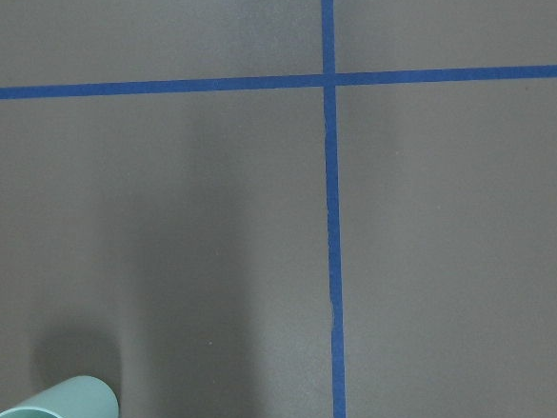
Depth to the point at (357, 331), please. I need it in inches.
14.2

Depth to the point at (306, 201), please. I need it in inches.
14.2

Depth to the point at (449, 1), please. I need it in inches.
14.1

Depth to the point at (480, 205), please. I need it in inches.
14.1

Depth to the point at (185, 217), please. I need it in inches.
14.3

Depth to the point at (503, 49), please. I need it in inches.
14.1

